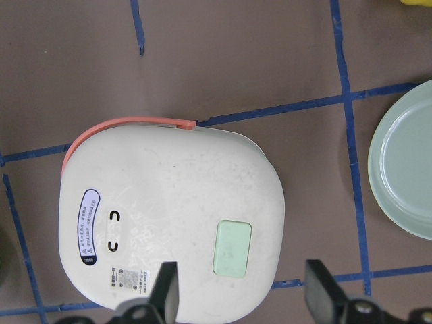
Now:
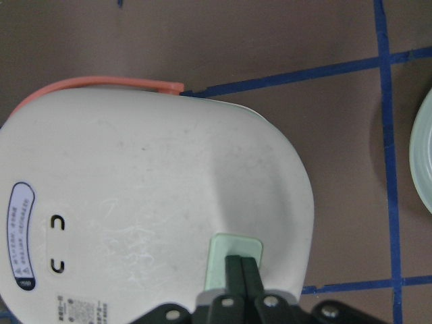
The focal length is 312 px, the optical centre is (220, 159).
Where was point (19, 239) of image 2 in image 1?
[87, 228]
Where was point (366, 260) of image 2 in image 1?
[340, 256]
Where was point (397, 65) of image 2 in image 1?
[356, 101]
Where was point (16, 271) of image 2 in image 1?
[82, 251]
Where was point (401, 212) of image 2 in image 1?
[366, 216]
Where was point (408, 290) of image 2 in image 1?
[376, 282]
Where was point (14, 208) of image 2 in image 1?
[84, 207]
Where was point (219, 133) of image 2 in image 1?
[223, 155]
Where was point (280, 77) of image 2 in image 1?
[267, 110]
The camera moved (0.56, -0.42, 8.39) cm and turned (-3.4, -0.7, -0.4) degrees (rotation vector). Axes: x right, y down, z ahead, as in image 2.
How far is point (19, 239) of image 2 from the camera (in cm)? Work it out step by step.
Same point in image 1: (87, 228)
Lens distortion: small
With the camera's turn undone = (87, 228) rotated by (3.4, 0.7, 0.4) degrees = (93, 208)
Parallax in x = 93 - 19 = 74 px
Pixels from centre = 93 - 220 = -127 px
Depth = (focal length * move right - pixels from centre * move ahead) / parallax = (312 * 0.56 - (-127) * 8.39) / 74 = (174.72 - (-1065.53)) / 74 = 1240.25 / 74 = 16.8 cm
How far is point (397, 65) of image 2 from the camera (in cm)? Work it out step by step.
Same point in image 1: (356, 101)
Lens distortion: small
With the camera's turn undone = (356, 101) rotated by (3.4, 0.7, 0.4) degrees = (363, 82)
Parallax in x = 363 - 397 = -34 px
Pixels from centre = 363 - 220 = 143 px
Depth = (focal length * move right - pixels from centre * move ahead) / parallax = (312 * 0.56 - 143 * 8.39) / (-34) = (174.72 - 1199.77) / (-34) = -1025.05 / (-34) = 30.1 cm
